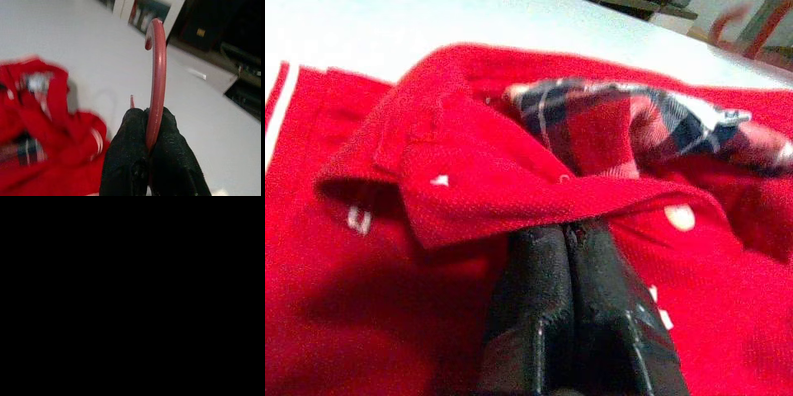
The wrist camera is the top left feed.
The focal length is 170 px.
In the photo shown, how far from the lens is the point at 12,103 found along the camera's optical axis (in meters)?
0.25

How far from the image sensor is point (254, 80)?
3.440 ft

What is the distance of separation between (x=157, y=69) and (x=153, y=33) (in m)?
0.02

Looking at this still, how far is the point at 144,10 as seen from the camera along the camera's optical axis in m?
1.08

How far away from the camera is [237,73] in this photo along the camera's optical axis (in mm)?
1054

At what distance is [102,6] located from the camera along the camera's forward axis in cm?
95.8

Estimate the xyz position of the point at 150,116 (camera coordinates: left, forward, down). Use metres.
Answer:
(-0.008, 0.066, 0.008)

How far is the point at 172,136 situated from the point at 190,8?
1171 mm

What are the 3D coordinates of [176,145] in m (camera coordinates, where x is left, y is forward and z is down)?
(-0.017, 0.061, 0.019)

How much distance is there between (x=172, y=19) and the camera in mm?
1025

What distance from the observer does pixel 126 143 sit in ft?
0.20

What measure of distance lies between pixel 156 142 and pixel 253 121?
607 millimetres

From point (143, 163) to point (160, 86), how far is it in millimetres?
29

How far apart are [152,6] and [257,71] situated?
0.83m

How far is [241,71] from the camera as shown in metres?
1.05

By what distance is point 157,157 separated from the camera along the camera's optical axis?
63 mm

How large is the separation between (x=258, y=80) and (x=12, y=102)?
1.28 meters

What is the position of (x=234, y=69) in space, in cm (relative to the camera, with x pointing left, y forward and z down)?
(-66.5, 105.4, -17.2)
